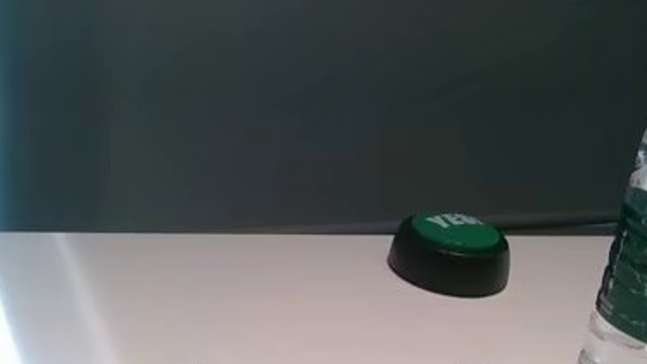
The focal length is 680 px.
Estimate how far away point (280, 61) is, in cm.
100.8
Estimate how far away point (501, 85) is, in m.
1.171
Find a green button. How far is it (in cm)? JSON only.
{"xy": [459, 232], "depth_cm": 48.1}
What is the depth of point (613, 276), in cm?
30.3
